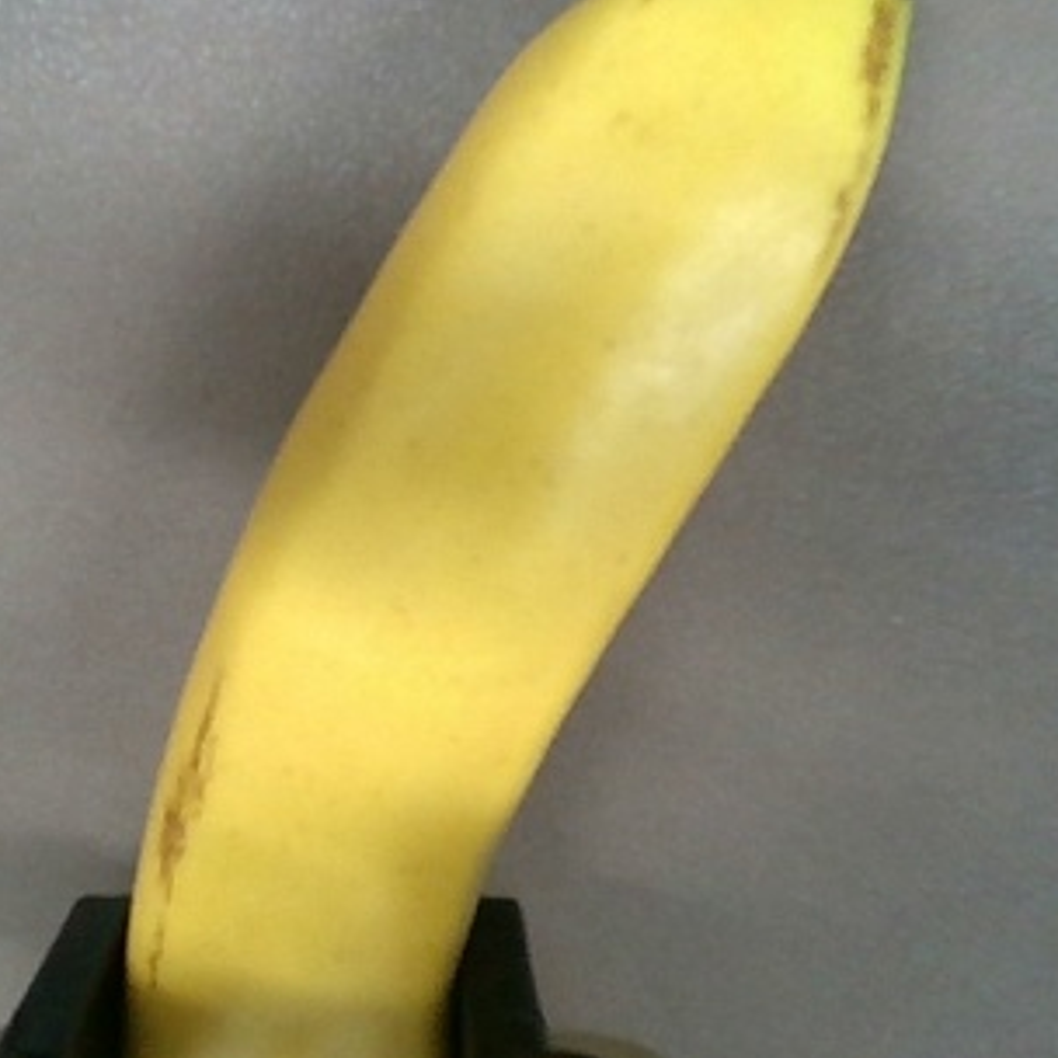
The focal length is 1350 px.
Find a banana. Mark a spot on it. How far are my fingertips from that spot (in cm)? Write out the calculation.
Where the fingertips would meet: pixel (292, 1022), depth ≈ 16.4 cm
Banana: pixel (610, 269), depth ≈ 11.3 cm
Ahead = object depth - fingertip depth = 11.3 - 16.4 = -5.1 cm
Right of the fingertips ≈ 3.0 cm
Down from the fingertips ≈ -8.3 cm
Distance = sqrt(ahead^2 + right^2 + down^2) = sqrt((-5.1)^2 + 3.0^2 + (-8.3)^2) = 10.2 cm
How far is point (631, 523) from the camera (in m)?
0.120
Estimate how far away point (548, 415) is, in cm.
11.6
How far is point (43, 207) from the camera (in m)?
0.151
